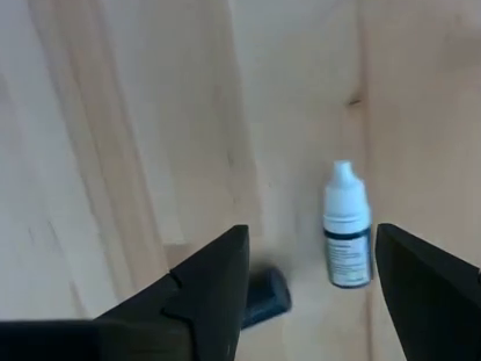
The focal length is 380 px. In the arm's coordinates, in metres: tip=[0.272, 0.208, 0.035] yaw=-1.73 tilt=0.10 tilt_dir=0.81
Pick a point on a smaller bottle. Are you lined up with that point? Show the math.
Smaller bottle: at (348, 222)
Going straight down, the gripper lands at: (323, 205)
Error right in the picture: about 0.009 m
Error up in the picture: about -0.005 m
Picture right, in the arm's axes = (cos(yaw), sin(yaw)) = (cos(-1.73), sin(-1.73)) = (-0.159, -0.987)
Picture up, in the arm's axes = (-sin(yaw), cos(yaw)) = (0.987, -0.159)
Move = error right * picture right + error up * picture up = 0.009 * (-0.159, -0.987) + (-0.005) * (0.987, -0.159) = (-0.006, -0.008) m
Goal = tip + move = (0.272, 0.208) + (-0.006, -0.008) = (0.266, 0.200) m
Distance to move = sqrt((-0.006)^2 + (-0.008)^2) = 0.010 m
Lined up (within 0.02 m)? 0.010 < 0.02, so yes
